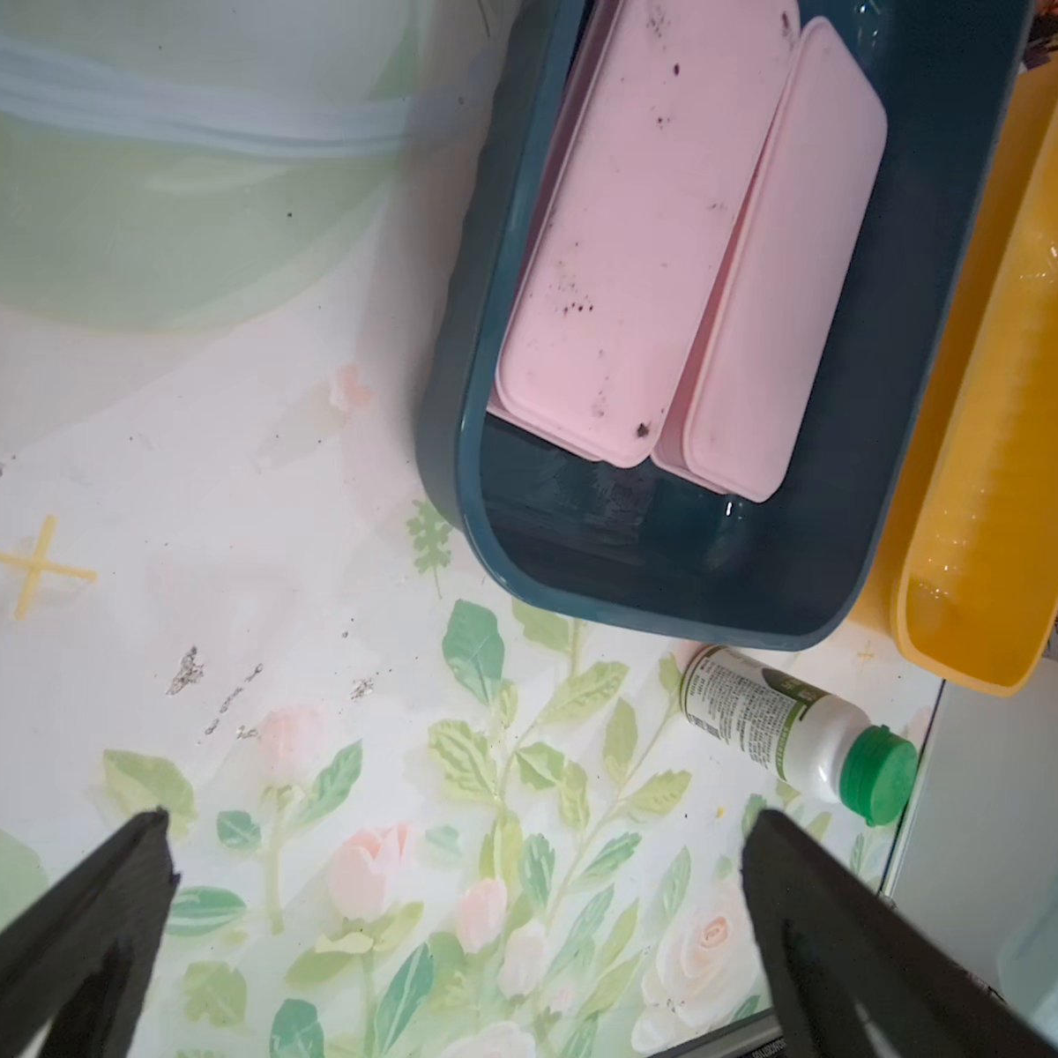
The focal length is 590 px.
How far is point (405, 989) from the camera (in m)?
0.286
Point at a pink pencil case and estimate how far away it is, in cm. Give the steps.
Location: (739, 406)
Edges: (710, 487), (859, 69)
Span in pixels = sqrt((859 - 710)^2 + (487 - 69)^2) = 444 px
Actual span ≈ 20.6 cm
Depth = focal length * actual span / span in pixels = 590 * 20.6 / 444 = 27.4 cm
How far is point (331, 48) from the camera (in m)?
0.202
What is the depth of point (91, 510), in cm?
19.1
